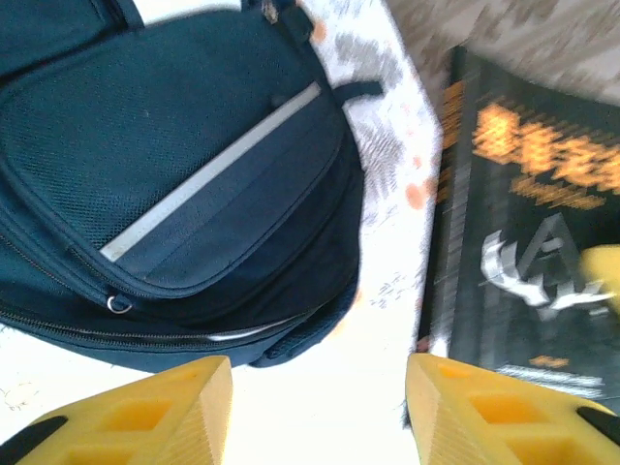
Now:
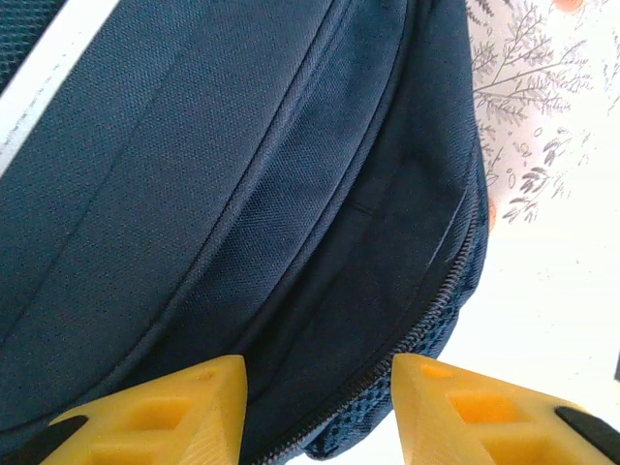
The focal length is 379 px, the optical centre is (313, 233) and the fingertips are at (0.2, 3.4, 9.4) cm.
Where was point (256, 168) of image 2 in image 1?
[273, 228]
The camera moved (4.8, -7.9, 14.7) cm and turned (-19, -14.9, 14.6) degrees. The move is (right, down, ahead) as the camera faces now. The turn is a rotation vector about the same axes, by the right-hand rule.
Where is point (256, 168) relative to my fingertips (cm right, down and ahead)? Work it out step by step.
Match in image 1: (273, 228)
Lens distortion: small
Corrected for the turn = (273, 228) rotated by (19, 14.9, -14.6) degrees = (356, 95)
Shift in x = 356 − 256 = 100 px
Pixels from centre = 356 − 313 = 43 px
Depth = (focal length × move right − pixels from centre × move ahead) / shift = (379 × 4.8 − 43 × 14.7) / 100 = (1819.2 − 632.1) / 100 = 1187.1 / 100 = 11.9 cm
Right of the camera = (x − centre x) × depth / focal length = (256 − 313) × 11.9 / 379 = -1.8 cm
Down from the camera = (y − centre y) × depth / focal length = (168 − 233) × 11.9 / 379 = -2.0 cm
Offset = (right, down, depth) − fingertips = (-1.8, -2.0, 11.9) − (0.2, 3.4, 9.4) = (-2.0, -5.4, 2.5) cm
Is that point where the fingertips would close? no
